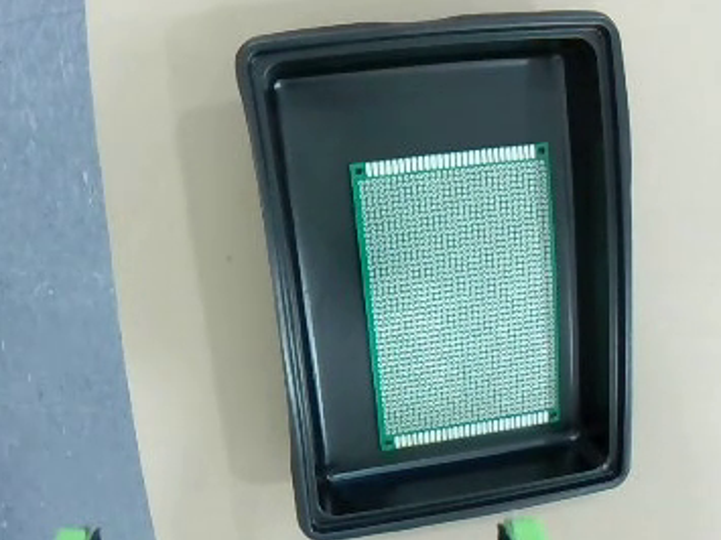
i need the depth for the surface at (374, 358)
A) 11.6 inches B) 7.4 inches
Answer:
A
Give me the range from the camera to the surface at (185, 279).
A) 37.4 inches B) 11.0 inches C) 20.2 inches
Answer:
B
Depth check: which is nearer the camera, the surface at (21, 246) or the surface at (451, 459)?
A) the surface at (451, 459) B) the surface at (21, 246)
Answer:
A
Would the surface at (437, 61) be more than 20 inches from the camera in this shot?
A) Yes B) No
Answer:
B
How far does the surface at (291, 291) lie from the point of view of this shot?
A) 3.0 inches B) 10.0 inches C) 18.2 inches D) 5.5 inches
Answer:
B
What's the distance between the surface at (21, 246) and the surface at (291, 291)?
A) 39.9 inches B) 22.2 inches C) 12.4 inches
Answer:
A
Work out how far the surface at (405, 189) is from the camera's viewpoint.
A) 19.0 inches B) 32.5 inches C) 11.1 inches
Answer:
C
